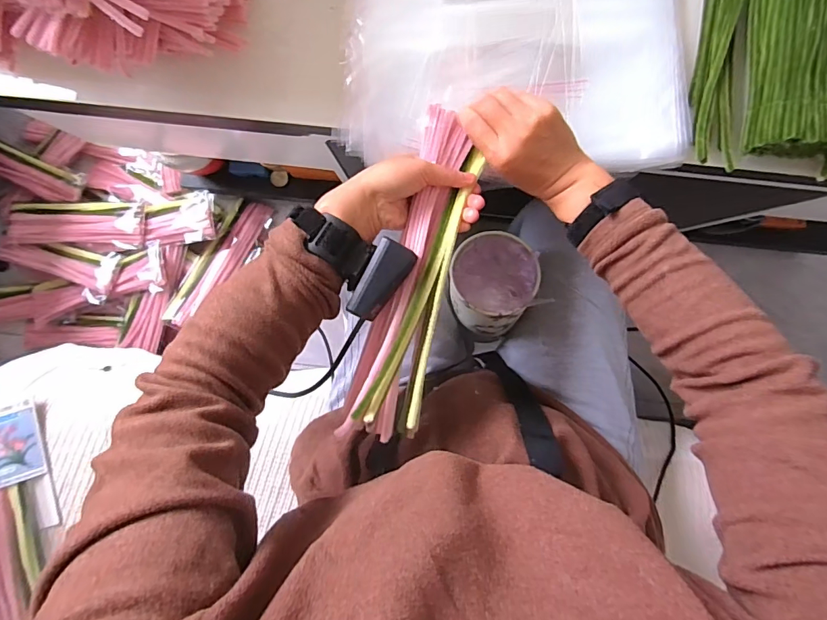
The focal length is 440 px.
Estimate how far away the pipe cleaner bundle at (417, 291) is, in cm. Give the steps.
Opposite edges: (455, 116), (376, 438)
Actual size ≈ 29.7 cm
Apparent size = √((455 - 376)² + (438 - 116)²) = 332 px
Distance from the camera = focal length × actual size / apparent size = 440 × 29.7 / 332 = 39.4 cm
